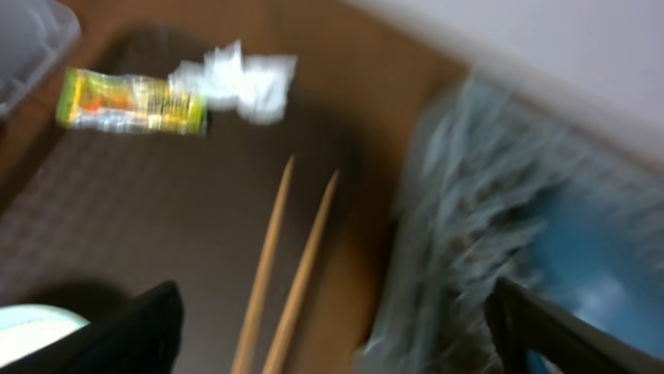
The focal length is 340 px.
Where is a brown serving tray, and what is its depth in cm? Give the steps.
Position in the image: (135, 211)
Edge pixels: (31, 151), (299, 255)
Apparent size = √((299 − 31)² + (255 − 151)²) = 287 px
Actual size ≈ 26.8 cm
Distance = focal length × actual size / apparent size = 340 × 26.8 / 287 = 31.7 cm
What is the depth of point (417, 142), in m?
0.45
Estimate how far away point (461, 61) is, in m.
0.52
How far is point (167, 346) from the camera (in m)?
0.09
